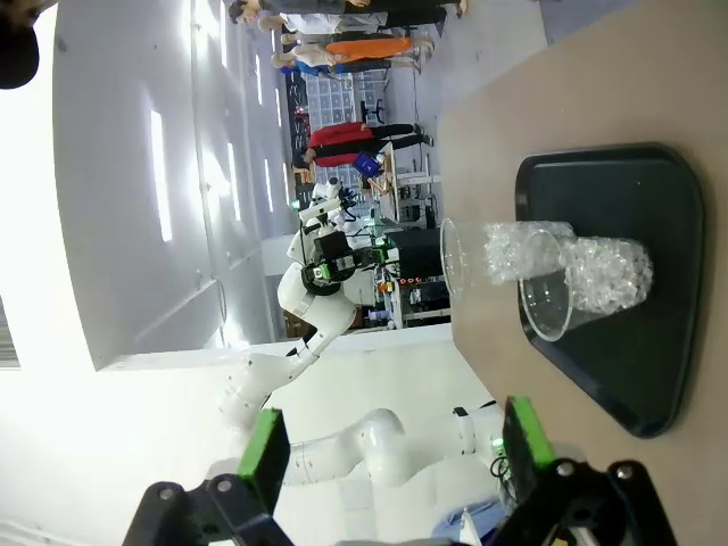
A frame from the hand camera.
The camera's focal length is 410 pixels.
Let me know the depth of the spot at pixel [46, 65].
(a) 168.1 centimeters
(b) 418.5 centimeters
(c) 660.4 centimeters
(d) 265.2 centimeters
a
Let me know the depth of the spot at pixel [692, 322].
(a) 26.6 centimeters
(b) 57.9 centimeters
a
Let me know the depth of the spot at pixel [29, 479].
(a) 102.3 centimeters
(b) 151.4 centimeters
b
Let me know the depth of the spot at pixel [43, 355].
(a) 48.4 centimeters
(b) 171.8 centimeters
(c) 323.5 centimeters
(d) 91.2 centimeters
b
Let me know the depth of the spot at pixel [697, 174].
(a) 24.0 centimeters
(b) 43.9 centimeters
a
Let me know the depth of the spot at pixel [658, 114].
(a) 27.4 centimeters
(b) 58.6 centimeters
a
